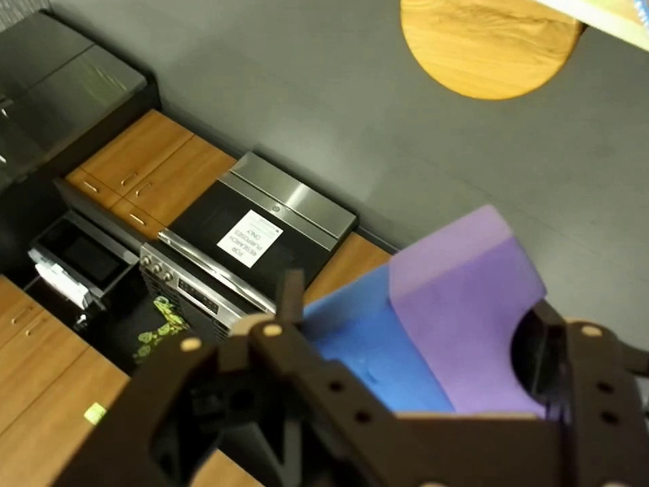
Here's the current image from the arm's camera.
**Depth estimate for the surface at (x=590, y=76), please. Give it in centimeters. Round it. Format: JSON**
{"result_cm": 144}

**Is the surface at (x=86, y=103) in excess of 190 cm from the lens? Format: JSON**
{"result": true}

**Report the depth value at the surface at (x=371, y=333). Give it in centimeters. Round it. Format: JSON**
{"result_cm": 14}

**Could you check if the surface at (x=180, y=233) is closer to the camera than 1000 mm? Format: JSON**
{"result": false}

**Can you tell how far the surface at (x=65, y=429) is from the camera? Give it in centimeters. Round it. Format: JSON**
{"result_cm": 230}

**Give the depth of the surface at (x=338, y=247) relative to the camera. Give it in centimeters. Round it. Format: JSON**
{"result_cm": 255}

